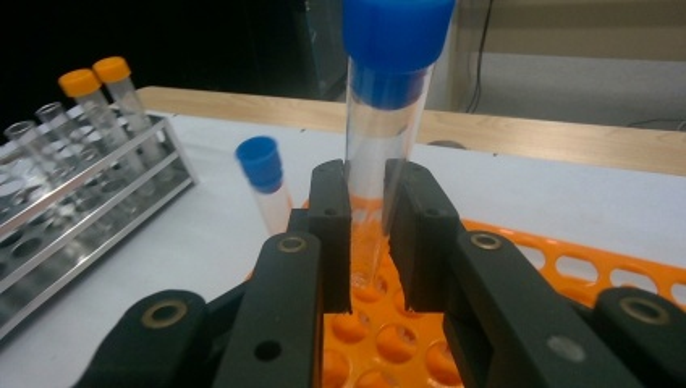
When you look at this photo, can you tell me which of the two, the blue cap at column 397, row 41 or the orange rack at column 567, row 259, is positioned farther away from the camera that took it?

It's the orange rack.

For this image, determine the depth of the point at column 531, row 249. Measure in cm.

I'd say 19.3 centimetres.

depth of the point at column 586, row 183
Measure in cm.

The camera is 27.6 centimetres from the point at column 586, row 183.

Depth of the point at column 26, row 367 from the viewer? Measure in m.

The camera is 0.221 metres from the point at column 26, row 367.

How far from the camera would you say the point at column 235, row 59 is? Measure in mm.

It's about 1279 millimetres away.

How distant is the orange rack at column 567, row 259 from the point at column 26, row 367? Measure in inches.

roughly 12.9 inches

